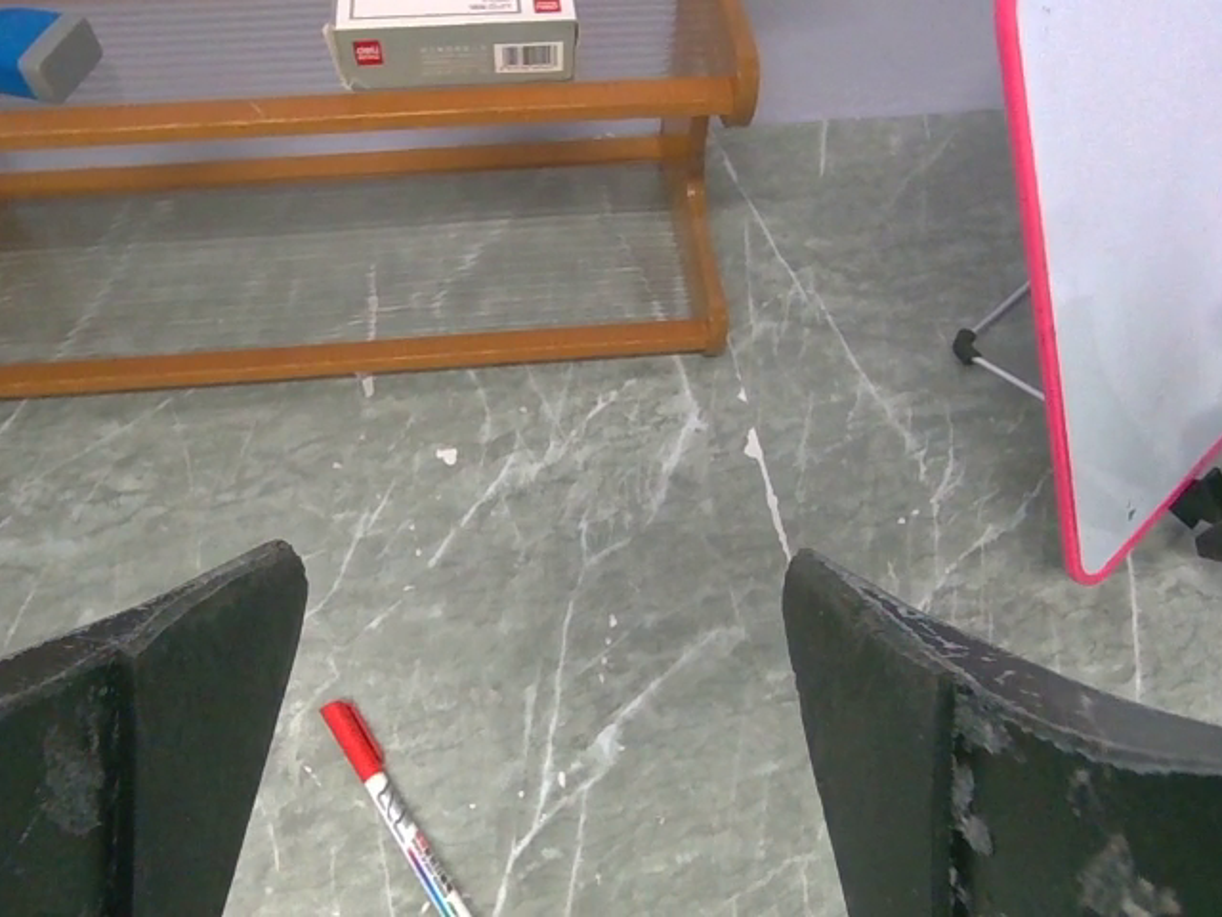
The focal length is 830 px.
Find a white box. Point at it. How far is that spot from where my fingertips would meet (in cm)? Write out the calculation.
Where the fingertips would meet: pixel (540, 560), depth ≈ 14.9 cm
White box: pixel (405, 42), depth ≈ 38.1 cm
Ahead = object depth − fingertip depth = 38.1 − 14.9 = 23.2 cm
Right of the fingertips ≈ -7.2 cm
Down from the fingertips ≈ -21.3 cm
Total distance = √(ahead² + right² + down²) = √(23.2² + (-7.2)² + (-21.3)²) = 32.3 cm
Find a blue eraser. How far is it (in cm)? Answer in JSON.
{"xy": [27, 52], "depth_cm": 38.2}
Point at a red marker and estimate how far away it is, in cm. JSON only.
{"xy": [342, 717], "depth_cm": 39.3}
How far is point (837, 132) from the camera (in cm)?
62.9
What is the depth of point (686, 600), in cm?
43.5
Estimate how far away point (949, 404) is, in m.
0.502
